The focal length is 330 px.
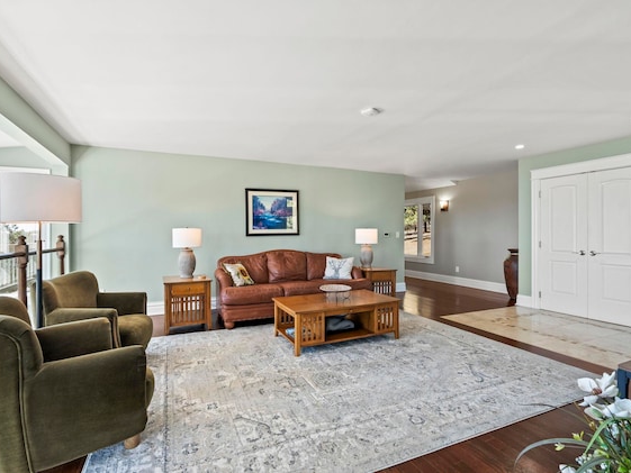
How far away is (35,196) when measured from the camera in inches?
82.0

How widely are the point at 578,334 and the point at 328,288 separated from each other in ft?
9.51

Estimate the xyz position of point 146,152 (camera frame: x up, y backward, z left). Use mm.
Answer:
(1199, -4655, 2400)

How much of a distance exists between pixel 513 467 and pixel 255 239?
4.34 metres

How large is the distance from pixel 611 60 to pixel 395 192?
434 cm

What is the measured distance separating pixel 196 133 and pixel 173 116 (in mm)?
577

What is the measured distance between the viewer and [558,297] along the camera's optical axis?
481 centimetres

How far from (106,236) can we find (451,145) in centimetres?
482

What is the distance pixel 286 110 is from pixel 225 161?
2.27m

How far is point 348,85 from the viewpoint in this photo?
2601mm

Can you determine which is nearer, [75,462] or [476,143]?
[75,462]

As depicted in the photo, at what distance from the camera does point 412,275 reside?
8.52 m

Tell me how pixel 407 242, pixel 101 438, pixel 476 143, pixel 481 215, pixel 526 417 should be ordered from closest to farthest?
pixel 101 438 < pixel 526 417 < pixel 476 143 < pixel 481 215 < pixel 407 242

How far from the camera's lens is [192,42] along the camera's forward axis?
2.00 meters

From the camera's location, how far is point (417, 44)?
79.8 inches

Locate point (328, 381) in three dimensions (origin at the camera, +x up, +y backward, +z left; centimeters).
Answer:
(-113, -255, -10)

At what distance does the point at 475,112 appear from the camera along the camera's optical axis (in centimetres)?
317

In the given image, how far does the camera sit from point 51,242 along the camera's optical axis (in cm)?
417

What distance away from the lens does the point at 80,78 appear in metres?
2.43

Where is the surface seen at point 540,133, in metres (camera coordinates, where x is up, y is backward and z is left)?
(1.21, -3.84, -2.62)

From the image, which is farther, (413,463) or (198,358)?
(198,358)

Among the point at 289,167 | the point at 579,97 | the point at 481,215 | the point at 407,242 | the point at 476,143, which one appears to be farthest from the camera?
the point at 407,242

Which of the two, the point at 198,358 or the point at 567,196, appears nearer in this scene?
the point at 198,358
